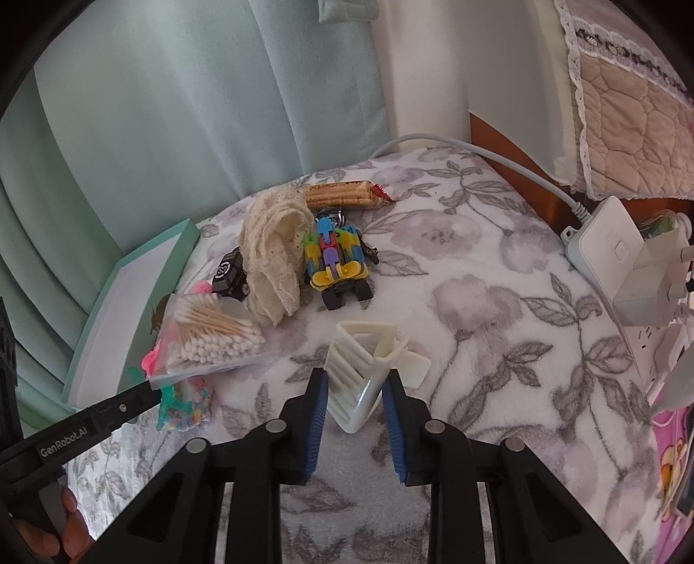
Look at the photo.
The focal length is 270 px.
The spot at (255, 278) is how far from the spot at (207, 104)? (in inches) A rough figure will do. Format: JSON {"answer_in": 11}
The spot at (222, 347) is how far from the spot at (227, 315)? (in inches) A rough figure will do. Format: JSON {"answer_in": 1}
The spot at (469, 396) is how far from the spot at (171, 300)? (in inches) A rough figure will do. Format: JSON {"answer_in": 9}
What's the z-distance of the spot at (171, 300) from the camera? (in inches) A rough figure will do. Format: JSON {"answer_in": 7}
